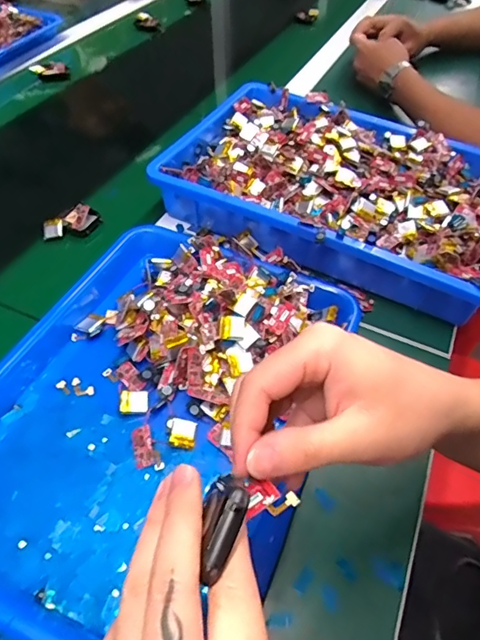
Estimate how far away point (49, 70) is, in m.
0.755
